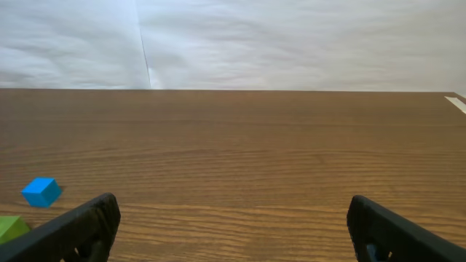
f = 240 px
(1) Looking at the image, how far left or right of the fingertips is the green cube near (13, 226) (millimeters)? Answer in JSON. Count right as positive.
Solution: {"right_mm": -240}
(2) Compute the distance along the gripper's forward axis from the finger tips to the green cube near (13, 226). (Unit: millimeters) Answer in JSON.
Solution: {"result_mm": 102}
(3) Is the gripper currently to the right of the blue cube near (41, 192), so that it must move left? Answer in JSON.
Solution: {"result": true}
(4) Give the vertical distance between the gripper's pointing direction and the green cube near (13, 226) in the hand-mounted camera view. (Unit: millimeters) Answer in JSON. Use signs: + is up.
Solution: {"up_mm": -138}
